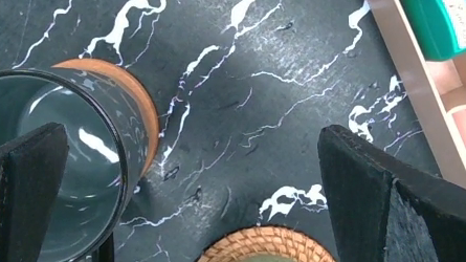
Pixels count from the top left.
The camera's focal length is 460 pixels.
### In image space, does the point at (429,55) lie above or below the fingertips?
Above

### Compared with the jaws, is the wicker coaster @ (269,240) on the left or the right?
Right

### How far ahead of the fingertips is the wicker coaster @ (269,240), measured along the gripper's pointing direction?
1.0 inches

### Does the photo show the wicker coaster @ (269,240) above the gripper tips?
No

